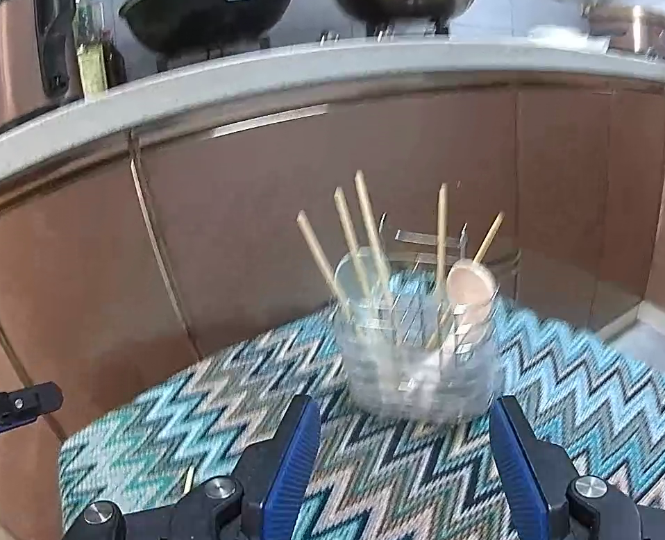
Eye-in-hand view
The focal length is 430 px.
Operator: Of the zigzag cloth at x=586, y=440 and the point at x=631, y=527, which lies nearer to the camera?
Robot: The point at x=631, y=527.
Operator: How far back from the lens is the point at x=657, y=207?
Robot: 90.1 centimeters.
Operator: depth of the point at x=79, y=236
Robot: 43.9 centimeters.
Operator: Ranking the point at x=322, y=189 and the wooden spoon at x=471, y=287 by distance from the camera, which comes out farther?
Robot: The point at x=322, y=189.
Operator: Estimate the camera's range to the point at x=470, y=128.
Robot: 59.2 centimeters.
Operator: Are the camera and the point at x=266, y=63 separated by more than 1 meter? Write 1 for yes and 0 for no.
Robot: 0
